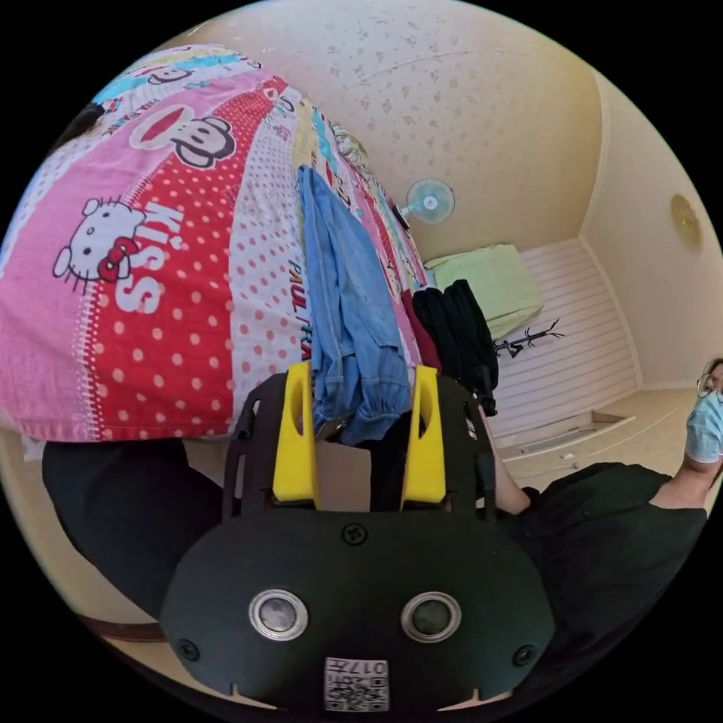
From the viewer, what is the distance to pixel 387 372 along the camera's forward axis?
0.306 meters

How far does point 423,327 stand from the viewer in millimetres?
659

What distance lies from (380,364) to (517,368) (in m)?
2.409

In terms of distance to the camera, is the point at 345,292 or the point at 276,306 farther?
the point at 345,292

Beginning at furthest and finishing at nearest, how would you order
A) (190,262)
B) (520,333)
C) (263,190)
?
(520,333) → (263,190) → (190,262)

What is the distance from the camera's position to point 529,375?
77.16 inches

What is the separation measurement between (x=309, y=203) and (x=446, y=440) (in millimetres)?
367

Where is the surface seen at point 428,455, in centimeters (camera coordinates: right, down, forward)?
(2.3, 3.1, 7.3)

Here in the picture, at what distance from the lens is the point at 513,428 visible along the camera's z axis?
201.6 centimetres

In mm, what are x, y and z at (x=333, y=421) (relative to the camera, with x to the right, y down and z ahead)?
(-41, 65, 264)

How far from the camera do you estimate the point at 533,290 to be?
5.725 feet

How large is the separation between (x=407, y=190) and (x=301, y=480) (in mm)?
1923

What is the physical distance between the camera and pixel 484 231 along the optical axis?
5.729 feet

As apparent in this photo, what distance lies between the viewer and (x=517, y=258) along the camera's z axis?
1818mm

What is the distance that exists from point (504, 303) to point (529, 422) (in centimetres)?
134.6

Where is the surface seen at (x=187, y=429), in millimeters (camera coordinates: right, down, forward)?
(-136, 45, 124)

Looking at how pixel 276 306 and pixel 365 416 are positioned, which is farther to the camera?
pixel 365 416

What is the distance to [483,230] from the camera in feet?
5.680

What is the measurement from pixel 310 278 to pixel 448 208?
155.3cm

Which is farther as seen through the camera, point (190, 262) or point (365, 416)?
point (365, 416)

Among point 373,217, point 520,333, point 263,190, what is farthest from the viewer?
point 520,333

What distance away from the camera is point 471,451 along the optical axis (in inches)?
2.87

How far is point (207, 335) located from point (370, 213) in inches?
32.20
